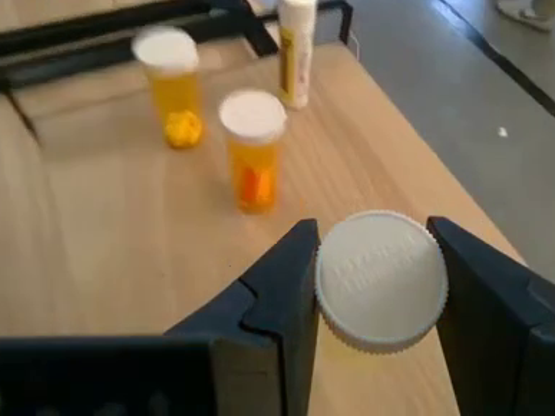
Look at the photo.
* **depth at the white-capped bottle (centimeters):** 8.6
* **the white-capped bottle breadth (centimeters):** 2.5
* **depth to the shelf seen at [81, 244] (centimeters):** 21.2
